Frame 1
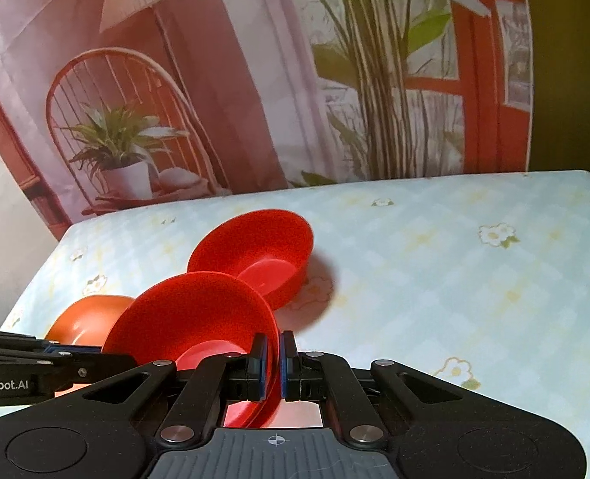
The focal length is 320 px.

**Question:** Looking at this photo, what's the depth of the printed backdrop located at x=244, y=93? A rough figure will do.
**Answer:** 17 inches

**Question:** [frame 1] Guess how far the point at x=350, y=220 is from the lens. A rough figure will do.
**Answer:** 14 inches

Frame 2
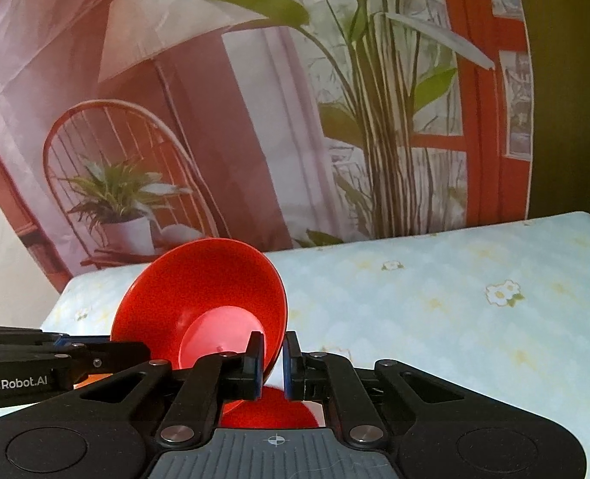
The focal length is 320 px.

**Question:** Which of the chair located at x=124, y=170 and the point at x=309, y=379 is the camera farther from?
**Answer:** The chair located at x=124, y=170

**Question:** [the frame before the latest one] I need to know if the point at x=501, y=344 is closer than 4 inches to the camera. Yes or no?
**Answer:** No

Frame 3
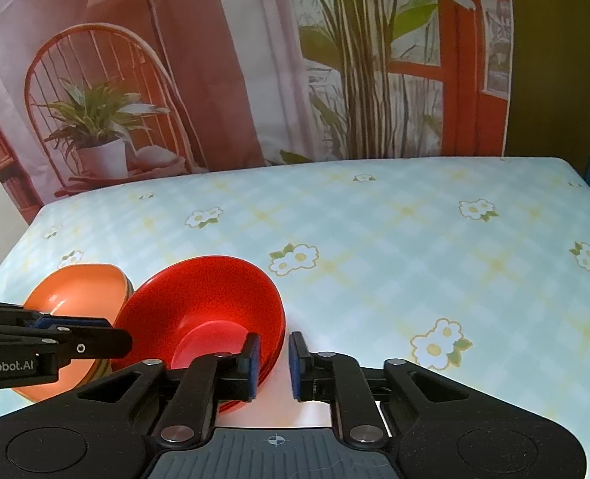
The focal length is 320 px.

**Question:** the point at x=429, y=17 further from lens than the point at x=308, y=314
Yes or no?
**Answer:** Yes

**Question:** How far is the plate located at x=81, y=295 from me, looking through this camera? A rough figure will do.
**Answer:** 11 inches

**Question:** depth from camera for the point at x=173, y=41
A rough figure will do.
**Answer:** 15 inches

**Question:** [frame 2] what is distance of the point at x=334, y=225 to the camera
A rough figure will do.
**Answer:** 20 inches

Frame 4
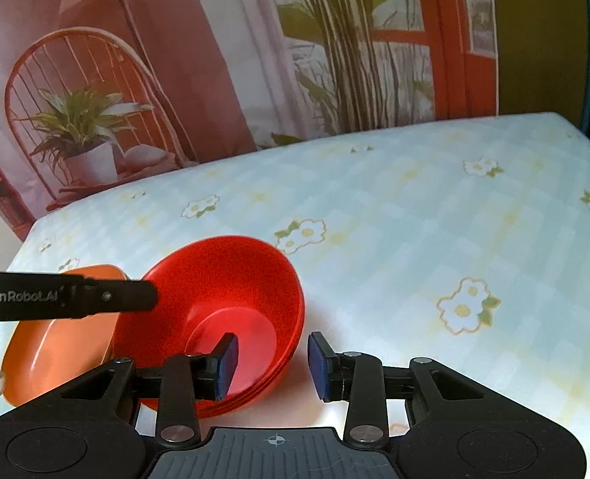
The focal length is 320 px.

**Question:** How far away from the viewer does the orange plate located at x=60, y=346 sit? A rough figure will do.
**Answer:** 8 inches

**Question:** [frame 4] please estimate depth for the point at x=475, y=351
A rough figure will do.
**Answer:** 6 inches

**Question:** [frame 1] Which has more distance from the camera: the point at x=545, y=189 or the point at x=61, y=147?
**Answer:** The point at x=61, y=147

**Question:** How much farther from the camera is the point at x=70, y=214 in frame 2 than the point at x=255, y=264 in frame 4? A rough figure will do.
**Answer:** 17 inches

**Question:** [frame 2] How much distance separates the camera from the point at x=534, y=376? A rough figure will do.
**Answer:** 8 inches

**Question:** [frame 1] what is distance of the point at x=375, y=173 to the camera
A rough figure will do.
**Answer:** 18 inches

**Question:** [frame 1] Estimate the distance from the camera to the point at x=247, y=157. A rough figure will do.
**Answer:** 20 inches

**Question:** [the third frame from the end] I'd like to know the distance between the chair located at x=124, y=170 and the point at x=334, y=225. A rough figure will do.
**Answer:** 15 inches

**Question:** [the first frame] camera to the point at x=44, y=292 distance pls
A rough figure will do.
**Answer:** 16 inches

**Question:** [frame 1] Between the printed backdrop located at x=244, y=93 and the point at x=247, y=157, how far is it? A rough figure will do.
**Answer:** 4 inches

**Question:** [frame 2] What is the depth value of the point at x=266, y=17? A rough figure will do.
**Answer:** 13 inches

